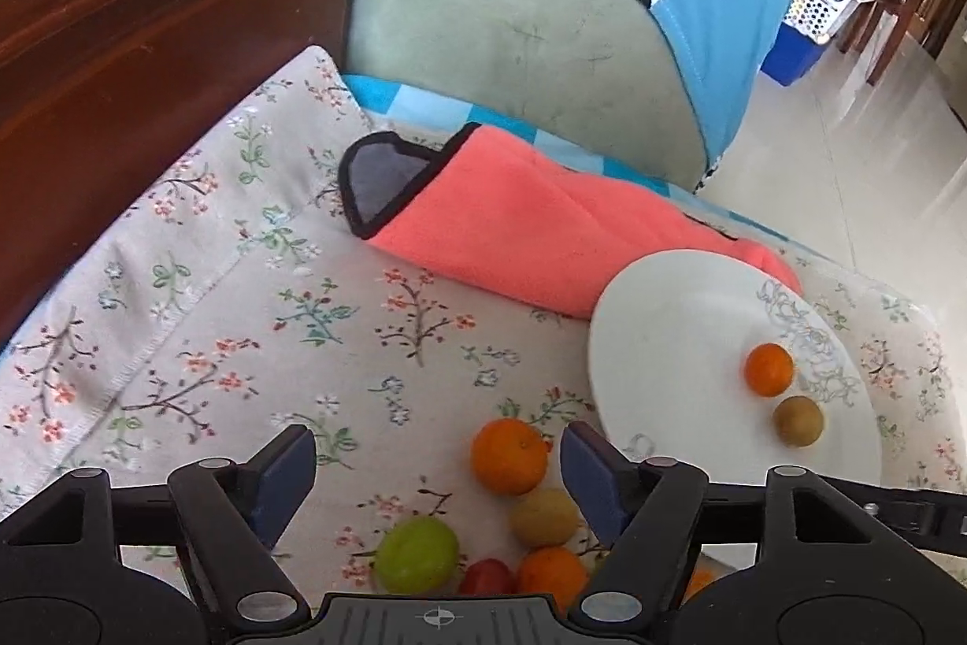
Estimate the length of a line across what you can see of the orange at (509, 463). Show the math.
Actual size ~ 3.2 cm
Edge pixels: (509, 418), (509, 494)
Apparent size = 494 - 418 = 76 px
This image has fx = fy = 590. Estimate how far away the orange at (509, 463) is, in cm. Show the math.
Depth = focal length * actual size / apparent size = 590 * 3.2 / 76 = 24.8 cm
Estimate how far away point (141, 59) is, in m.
0.24
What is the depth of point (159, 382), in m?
0.25
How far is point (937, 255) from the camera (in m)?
1.14
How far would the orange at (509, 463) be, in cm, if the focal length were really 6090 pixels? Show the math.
Depth = focal length * actual size / apparent size = 6090 * 3.2 / 76 = 256.4 cm
